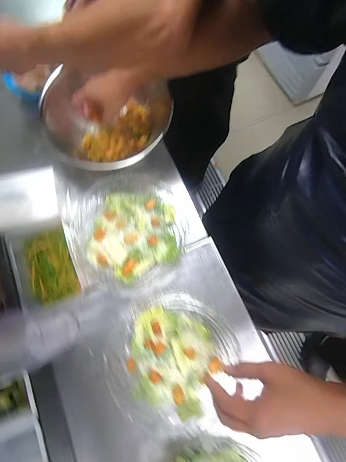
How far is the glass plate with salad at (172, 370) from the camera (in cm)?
51.0
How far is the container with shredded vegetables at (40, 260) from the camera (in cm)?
54.6
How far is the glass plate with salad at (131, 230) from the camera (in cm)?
56.5
